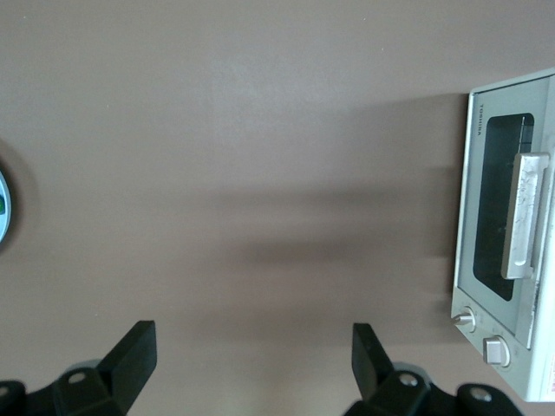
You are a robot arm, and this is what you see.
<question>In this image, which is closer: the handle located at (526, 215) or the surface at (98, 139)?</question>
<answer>the handle located at (526, 215)</answer>
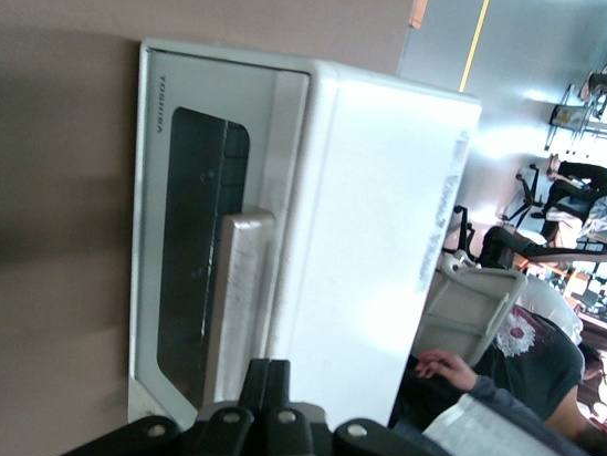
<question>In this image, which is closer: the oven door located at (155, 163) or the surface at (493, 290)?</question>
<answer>the oven door located at (155, 163)</answer>
